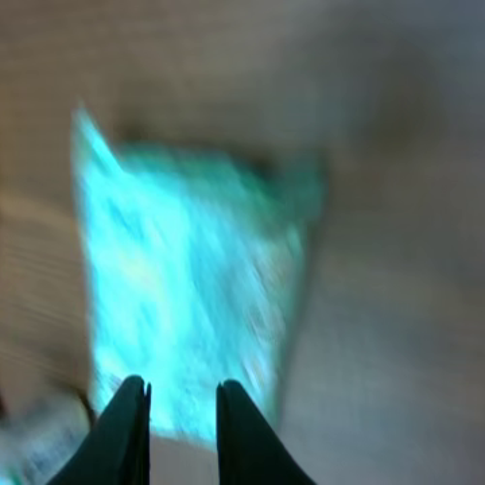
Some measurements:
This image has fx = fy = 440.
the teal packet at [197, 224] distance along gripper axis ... 2.6 inches
